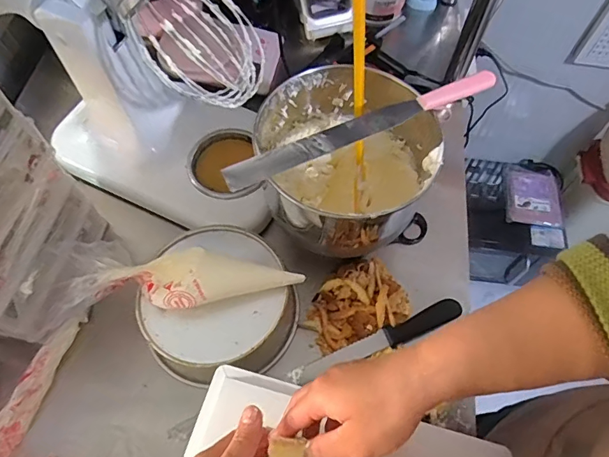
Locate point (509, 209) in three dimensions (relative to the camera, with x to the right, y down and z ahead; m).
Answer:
(0.561, -0.051, 1.202)

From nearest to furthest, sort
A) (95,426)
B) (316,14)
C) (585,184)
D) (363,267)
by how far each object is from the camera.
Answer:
(363,267) → (95,426) → (316,14) → (585,184)

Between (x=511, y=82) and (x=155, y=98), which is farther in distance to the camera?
(x=511, y=82)

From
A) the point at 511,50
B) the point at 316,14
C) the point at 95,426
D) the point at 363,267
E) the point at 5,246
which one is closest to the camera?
the point at 5,246

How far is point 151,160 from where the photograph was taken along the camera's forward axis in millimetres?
689

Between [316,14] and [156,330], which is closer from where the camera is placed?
[156,330]

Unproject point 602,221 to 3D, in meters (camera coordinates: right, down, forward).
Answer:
(0.864, -0.019, 1.262)

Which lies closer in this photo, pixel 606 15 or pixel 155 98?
pixel 155 98

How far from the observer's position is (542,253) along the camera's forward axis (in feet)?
3.882

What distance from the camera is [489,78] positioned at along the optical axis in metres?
0.534

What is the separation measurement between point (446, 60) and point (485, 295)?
0.779m

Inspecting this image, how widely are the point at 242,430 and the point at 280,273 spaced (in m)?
0.232

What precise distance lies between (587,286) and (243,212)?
0.457 meters

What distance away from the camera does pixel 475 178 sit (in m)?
1.309

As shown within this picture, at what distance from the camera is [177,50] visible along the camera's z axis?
2.935 ft

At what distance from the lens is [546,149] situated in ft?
4.327

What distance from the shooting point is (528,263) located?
1.207 meters

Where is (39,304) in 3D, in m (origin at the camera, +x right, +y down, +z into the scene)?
(-0.313, 0.090, 0.548)

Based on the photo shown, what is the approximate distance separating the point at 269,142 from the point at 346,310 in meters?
0.253

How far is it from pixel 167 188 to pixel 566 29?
89.5 cm

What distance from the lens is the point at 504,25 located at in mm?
992

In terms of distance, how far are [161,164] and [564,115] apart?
1.061 meters

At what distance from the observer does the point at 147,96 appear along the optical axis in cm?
66.6
